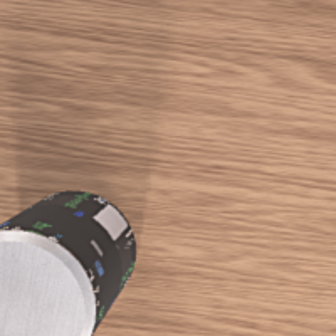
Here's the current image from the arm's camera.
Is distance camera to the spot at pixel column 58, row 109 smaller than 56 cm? yes
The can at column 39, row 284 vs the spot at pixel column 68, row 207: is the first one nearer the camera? yes
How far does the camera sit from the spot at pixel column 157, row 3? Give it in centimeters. approximately 41.3 cm
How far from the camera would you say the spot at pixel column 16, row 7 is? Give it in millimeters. approximately 426 mm
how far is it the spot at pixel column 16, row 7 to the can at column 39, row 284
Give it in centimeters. approximately 17.7 cm
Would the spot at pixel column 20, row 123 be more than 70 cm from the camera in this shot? no
